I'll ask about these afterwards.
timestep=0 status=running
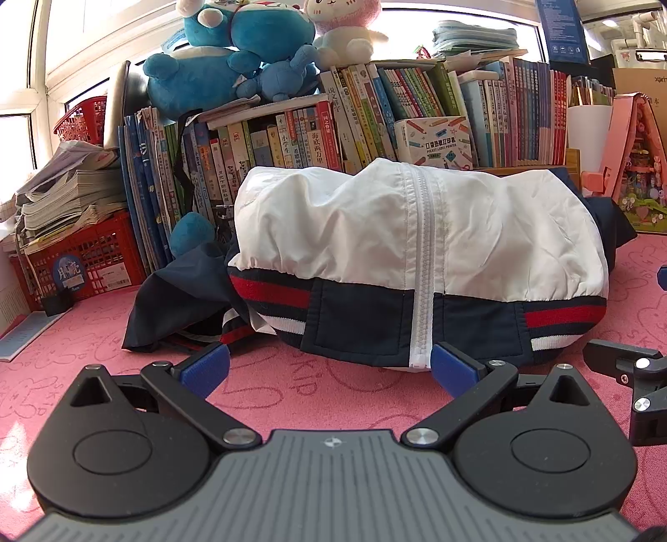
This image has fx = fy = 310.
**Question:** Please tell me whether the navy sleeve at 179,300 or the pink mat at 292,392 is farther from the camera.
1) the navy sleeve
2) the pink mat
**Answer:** 1) the navy sleeve

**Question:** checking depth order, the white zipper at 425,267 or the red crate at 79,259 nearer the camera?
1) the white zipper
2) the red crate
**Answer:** 1) the white zipper

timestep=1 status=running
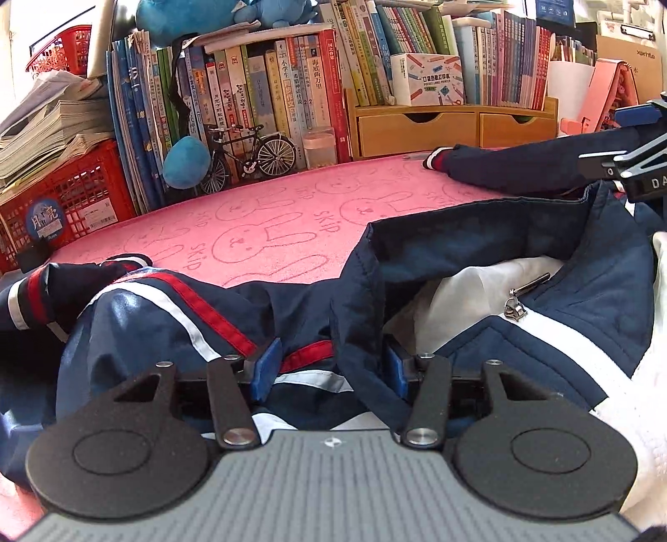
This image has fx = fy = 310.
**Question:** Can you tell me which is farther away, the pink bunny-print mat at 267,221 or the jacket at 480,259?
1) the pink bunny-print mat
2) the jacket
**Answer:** 1) the pink bunny-print mat

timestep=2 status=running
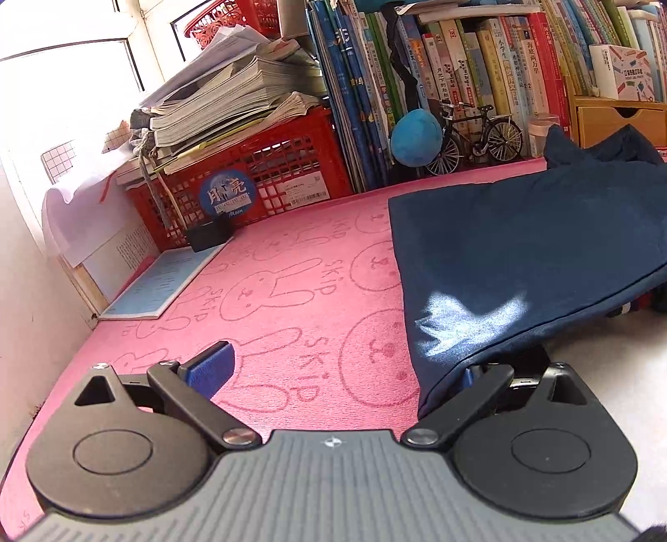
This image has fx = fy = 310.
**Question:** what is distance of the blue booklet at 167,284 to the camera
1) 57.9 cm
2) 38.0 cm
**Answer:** 2) 38.0 cm

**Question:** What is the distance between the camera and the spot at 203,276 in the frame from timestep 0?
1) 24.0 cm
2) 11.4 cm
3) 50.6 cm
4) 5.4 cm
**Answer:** 1) 24.0 cm

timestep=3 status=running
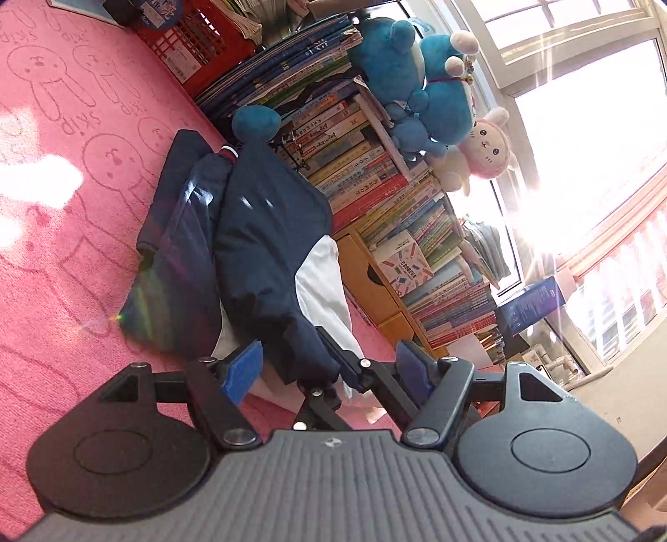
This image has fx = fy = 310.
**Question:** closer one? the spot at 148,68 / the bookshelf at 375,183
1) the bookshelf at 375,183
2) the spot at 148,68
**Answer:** 2) the spot at 148,68

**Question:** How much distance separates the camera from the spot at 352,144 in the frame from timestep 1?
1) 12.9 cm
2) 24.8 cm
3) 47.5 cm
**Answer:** 3) 47.5 cm

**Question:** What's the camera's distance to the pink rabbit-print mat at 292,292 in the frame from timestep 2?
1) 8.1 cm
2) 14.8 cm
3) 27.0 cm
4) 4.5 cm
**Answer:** 3) 27.0 cm

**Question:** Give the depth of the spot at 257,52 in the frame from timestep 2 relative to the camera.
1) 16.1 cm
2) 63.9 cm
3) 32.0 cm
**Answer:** 3) 32.0 cm

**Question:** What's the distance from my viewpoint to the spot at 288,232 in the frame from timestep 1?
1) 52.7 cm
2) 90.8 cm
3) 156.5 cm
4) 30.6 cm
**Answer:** 4) 30.6 cm

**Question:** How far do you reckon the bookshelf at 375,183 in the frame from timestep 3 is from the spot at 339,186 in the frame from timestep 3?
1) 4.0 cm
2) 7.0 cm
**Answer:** 2) 7.0 cm

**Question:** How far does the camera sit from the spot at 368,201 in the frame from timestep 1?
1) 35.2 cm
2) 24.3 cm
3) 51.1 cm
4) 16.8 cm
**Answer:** 1) 35.2 cm

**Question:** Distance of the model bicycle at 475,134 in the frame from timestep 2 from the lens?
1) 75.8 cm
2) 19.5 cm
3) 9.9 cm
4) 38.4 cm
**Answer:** 4) 38.4 cm

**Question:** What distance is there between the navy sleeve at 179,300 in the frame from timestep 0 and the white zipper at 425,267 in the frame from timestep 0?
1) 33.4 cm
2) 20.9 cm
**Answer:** 2) 20.9 cm

